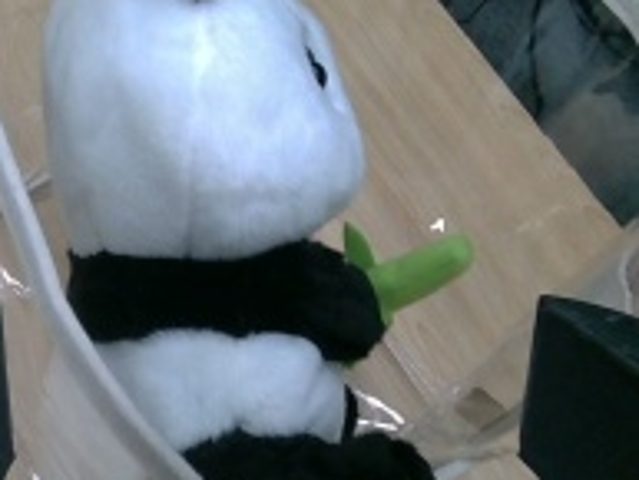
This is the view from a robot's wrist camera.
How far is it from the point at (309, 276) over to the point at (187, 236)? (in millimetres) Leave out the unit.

40

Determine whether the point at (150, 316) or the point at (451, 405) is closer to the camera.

point at (150, 316)

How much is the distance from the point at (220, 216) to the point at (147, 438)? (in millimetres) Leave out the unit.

93

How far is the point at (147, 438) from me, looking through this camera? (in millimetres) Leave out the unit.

117

